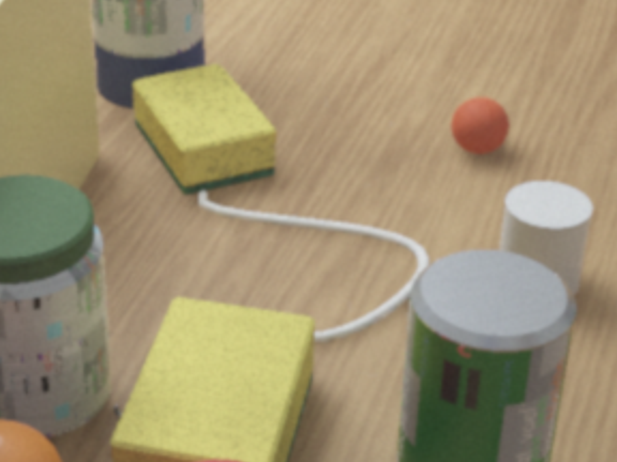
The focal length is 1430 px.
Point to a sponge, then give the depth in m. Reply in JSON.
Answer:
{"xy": [204, 129], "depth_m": 0.873}

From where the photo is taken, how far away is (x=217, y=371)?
68.0 cm

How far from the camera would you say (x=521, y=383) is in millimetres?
587

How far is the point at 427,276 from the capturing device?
0.61m

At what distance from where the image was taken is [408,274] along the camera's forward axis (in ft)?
2.67

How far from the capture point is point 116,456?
641 mm

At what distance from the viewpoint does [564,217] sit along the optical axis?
0.78 m

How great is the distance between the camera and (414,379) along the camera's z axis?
0.61 m

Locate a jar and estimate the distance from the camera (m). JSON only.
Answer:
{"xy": [24, 302], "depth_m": 0.636}

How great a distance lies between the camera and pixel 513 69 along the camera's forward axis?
1.01 m
